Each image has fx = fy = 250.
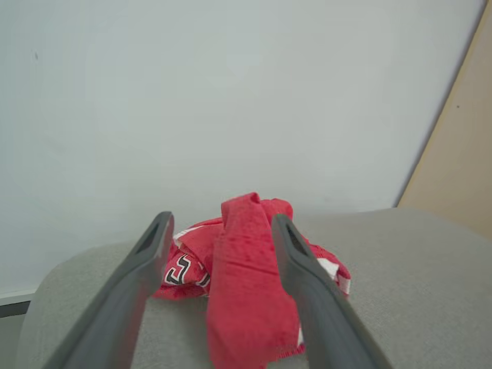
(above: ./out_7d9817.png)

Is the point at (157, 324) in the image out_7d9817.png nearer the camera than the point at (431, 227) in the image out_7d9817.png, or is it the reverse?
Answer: the point at (157, 324) in the image out_7d9817.png
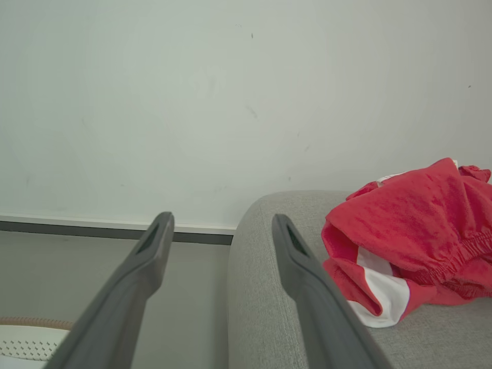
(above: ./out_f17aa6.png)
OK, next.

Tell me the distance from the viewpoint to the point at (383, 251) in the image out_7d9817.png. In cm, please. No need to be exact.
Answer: approximately 42 cm
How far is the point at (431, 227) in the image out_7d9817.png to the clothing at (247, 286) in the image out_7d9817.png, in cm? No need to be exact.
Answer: approximately 52 cm
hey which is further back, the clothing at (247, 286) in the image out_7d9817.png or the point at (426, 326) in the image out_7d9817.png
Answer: the point at (426, 326) in the image out_7d9817.png
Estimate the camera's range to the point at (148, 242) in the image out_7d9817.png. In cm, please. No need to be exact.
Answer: approximately 9 cm
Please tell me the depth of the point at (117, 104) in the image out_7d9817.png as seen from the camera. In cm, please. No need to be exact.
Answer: approximately 51 cm
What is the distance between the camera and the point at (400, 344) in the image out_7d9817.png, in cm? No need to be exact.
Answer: approximately 25 cm
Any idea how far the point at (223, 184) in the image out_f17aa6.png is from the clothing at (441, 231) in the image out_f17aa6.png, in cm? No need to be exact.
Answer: approximately 56 cm
